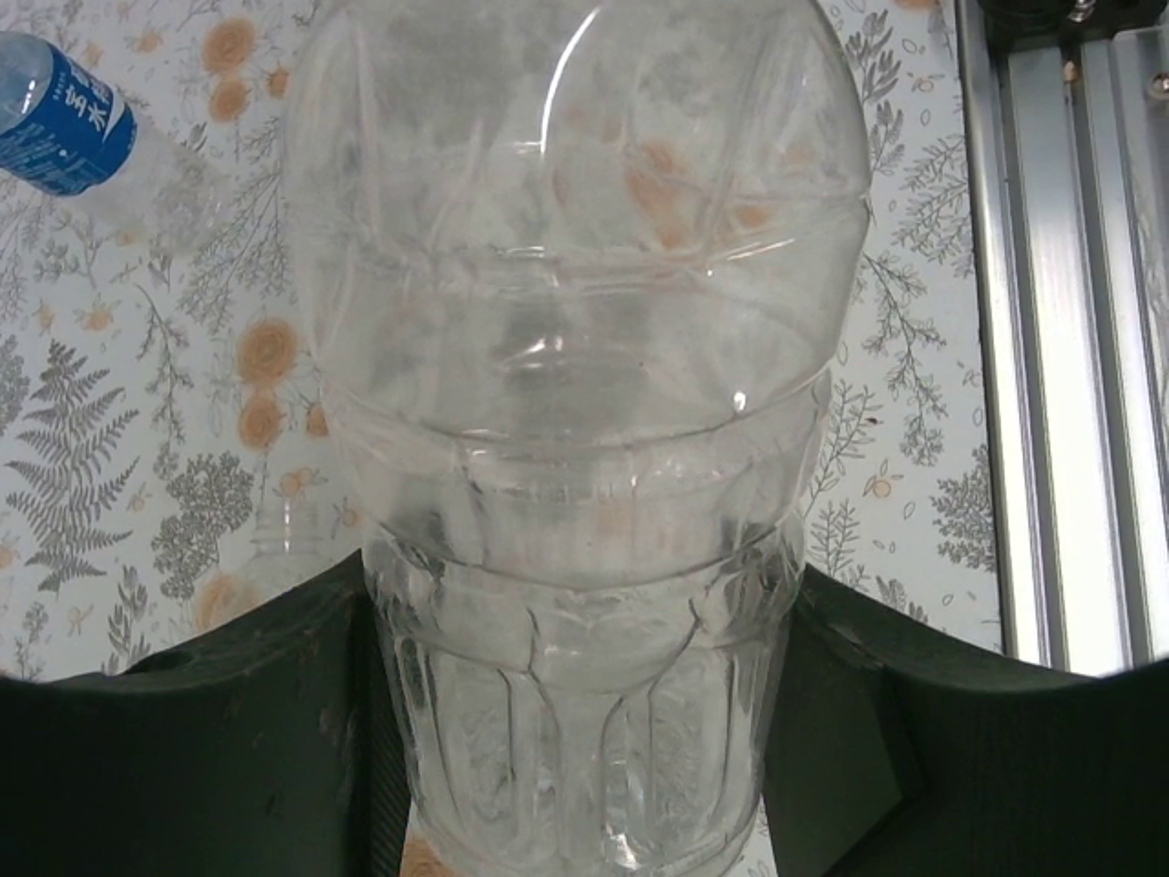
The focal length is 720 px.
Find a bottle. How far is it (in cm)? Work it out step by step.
Position in the image: (75, 141)
Edge pixels: (69, 198), (124, 102)
Apparent size = sqrt((124 - 69)^2 + (198 - 102)^2) = 111 px
True size: about 5.7 cm
Distance = focal length * true size / apparent size = 720 * 5.7 / 111 = 37.0 cm
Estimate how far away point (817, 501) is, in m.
0.32
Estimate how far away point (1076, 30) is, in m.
0.33
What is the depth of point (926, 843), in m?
0.07
